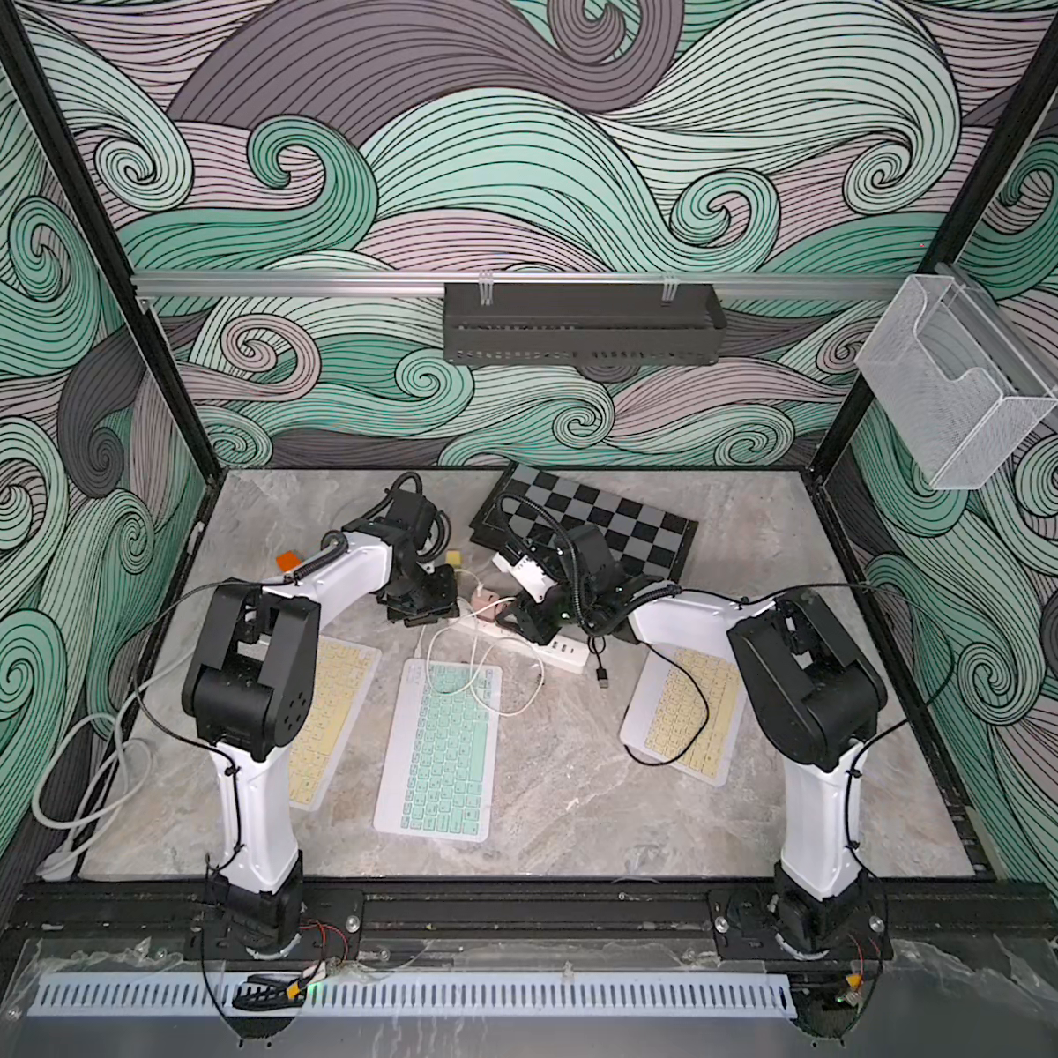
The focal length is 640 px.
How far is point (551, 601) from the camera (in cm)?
86.7
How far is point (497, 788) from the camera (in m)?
0.85
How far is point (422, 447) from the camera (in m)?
1.24
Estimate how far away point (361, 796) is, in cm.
85.1
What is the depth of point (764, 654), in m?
0.54
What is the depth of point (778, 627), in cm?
58.2
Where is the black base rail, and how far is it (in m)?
(988, 915), 0.777 m
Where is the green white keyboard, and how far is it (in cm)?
(442, 776), 86.5 cm
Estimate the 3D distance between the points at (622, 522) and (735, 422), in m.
0.32
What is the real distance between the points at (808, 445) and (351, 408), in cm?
88.5
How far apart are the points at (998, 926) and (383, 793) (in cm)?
75.9
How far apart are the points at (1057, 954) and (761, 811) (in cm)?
33.2
